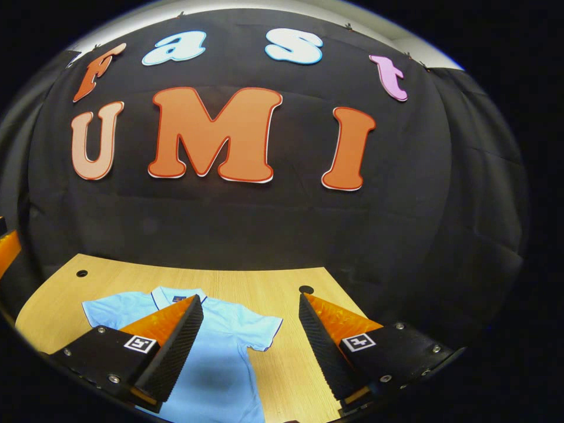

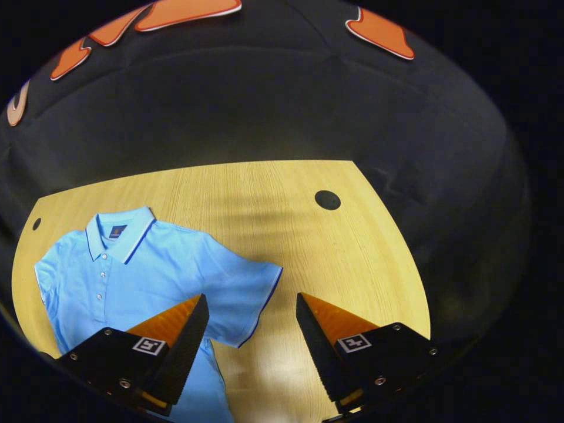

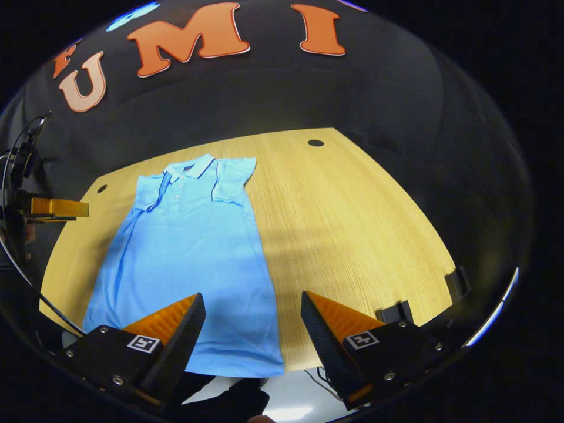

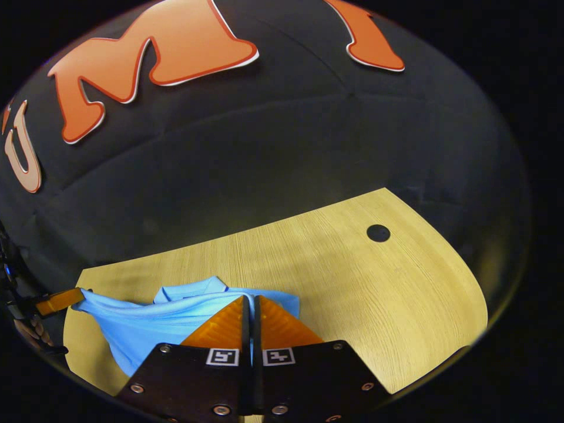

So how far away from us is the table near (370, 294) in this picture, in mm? 264 mm
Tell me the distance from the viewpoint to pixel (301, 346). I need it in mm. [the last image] 66 mm
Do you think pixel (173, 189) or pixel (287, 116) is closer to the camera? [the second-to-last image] pixel (173, 189)
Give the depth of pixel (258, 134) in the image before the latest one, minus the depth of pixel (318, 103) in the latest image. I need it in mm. 404 mm
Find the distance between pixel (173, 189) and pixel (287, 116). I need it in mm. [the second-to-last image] 483 mm
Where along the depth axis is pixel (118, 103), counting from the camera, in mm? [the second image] 173 mm
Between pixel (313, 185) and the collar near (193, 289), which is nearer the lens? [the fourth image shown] the collar near (193, 289)
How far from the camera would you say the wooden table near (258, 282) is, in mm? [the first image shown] 587 mm
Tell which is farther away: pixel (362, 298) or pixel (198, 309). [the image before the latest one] pixel (362, 298)
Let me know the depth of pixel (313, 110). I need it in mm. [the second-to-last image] 597 mm
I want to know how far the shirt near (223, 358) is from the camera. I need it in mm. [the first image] 266 mm
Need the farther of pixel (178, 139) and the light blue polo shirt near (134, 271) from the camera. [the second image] pixel (178, 139)
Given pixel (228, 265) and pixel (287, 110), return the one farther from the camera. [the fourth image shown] pixel (228, 265)
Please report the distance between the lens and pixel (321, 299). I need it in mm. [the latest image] 276 mm
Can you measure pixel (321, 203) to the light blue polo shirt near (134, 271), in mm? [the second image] 355 mm
